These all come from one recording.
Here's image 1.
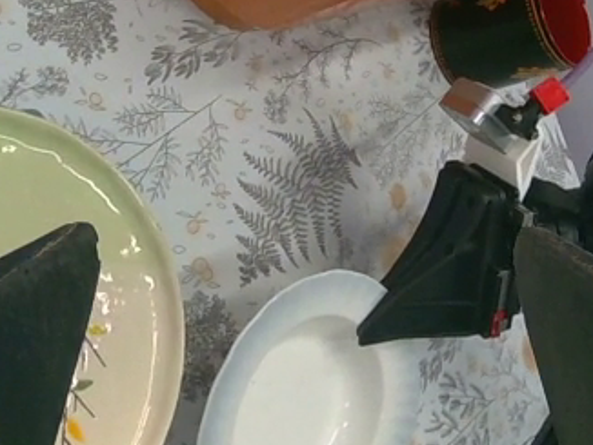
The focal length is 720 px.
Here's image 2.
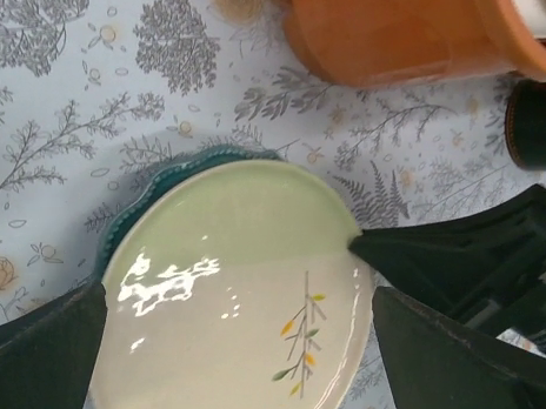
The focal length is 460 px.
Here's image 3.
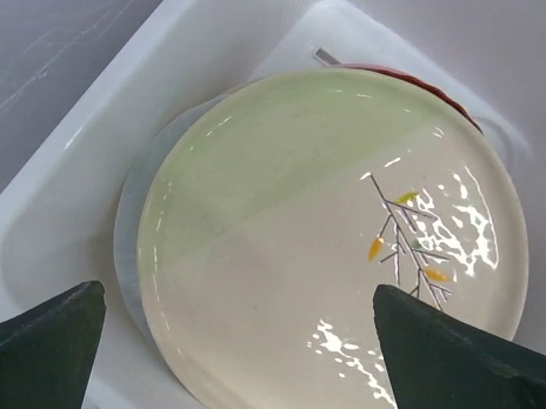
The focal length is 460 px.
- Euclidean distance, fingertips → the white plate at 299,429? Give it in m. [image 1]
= 0.329
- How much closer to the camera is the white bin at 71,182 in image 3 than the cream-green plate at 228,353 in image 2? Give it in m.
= 0.055
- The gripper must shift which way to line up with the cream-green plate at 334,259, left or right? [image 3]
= right
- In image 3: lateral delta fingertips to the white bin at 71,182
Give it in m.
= left by 0.087
